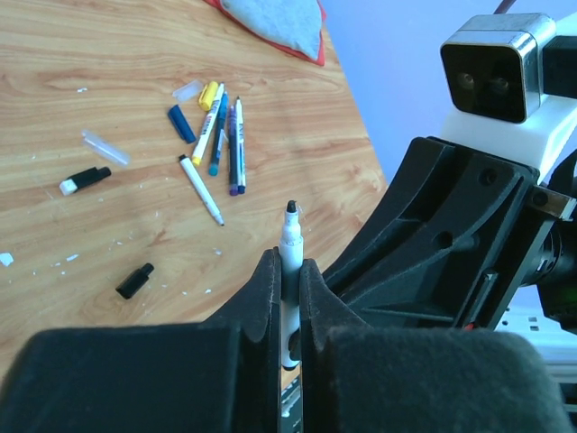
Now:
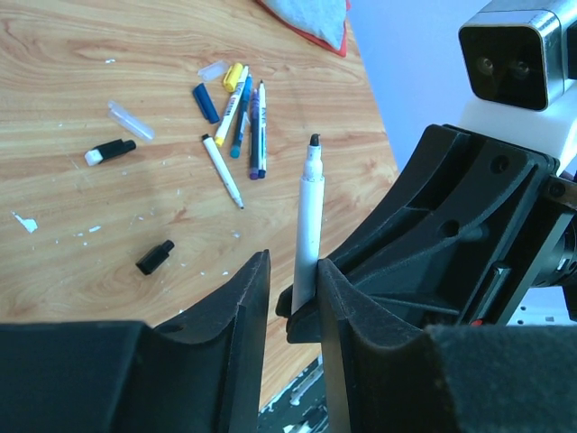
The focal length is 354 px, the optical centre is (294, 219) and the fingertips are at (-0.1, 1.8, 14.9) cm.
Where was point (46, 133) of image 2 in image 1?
[19, 166]
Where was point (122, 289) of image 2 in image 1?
[102, 314]
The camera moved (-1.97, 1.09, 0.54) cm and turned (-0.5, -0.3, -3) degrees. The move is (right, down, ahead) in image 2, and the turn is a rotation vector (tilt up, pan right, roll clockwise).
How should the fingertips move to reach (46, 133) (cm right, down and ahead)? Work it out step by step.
Same point in image 1: (19, 166)
Lens distortion: small
Corrected for the turn = (19, 166) rotated by (0.5, 0.3, 3) degrees = (25, 149)
Disparity in x = 25 - 46 = -21 px
Pixels from centre = 25 - 294 = -269 px
Depth = (focal length * move right - pixels from centre * move ahead) / disparity = (354 * (-1.97) - (-269) * 0.54) / (-21) = (-697.38 - (-145.26)) / (-21) = -552.12 / (-21) = 26.3 cm
Right of the camera: about -18.7 cm
Down from the camera: about -6.6 cm
Offset = (right, down, depth) - fingertips = (-18.7, -6.6, 26.3) - (-0.1, 1.8, 14.9) = (-18.6, -8.4, 11.4) cm
Between the fingers? no
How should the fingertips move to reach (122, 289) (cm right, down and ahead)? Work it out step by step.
Same point in image 1: (102, 314)
Lens distortion: small
Corrected for the turn = (102, 314) rotated by (0.5, 0.3, 3) degrees = (100, 300)
Disparity in x = 100 - 122 = -22 px
Pixels from centre = 100 - 294 = -194 px
Depth = (focal length * move right - pixels from centre * move ahead) / disparity = (354 * (-1.97) - (-194) * 0.54) / (-22) = (-697.38 - (-104.76)) / (-22) = -592.62 / (-22) = 26.9 cm
Right of the camera = (x - centre x) * depth / focal length = (122 - 294) * 26.9 / 354 = -13.1 cm
Down from the camera = (y - centre y) * depth / focal length = (289 - 219) * 26.9 / 354 = 5.3 cm
Offset = (right, down, depth) - fingertips = (-13.1, 5.3, 26.9) - (-0.1, 1.8, 14.9) = (-13.0, 3.5, 12.0) cm
Between the fingers? no
